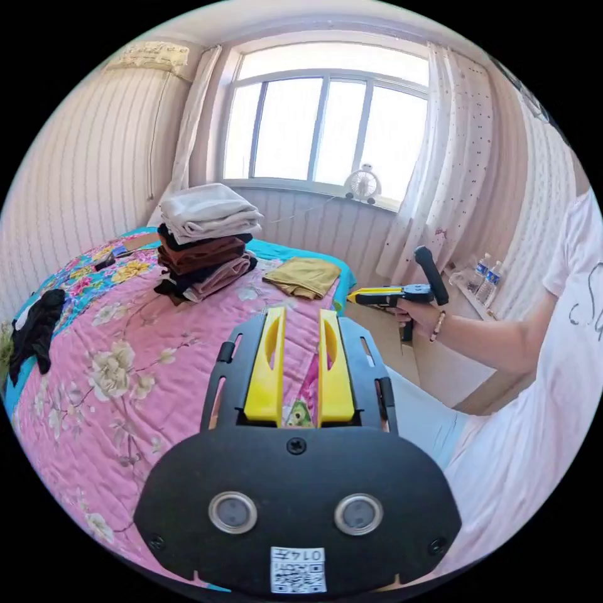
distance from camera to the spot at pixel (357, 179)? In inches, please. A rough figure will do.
43
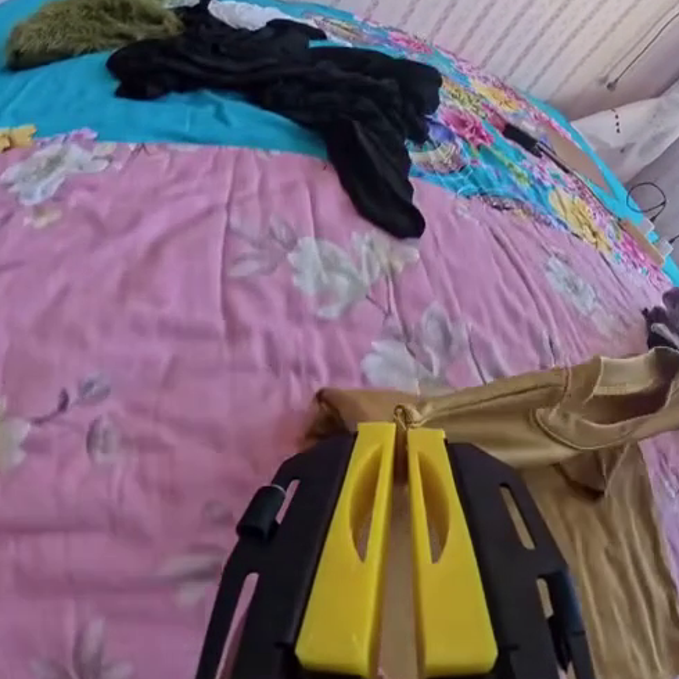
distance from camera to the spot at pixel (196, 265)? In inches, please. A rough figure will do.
13
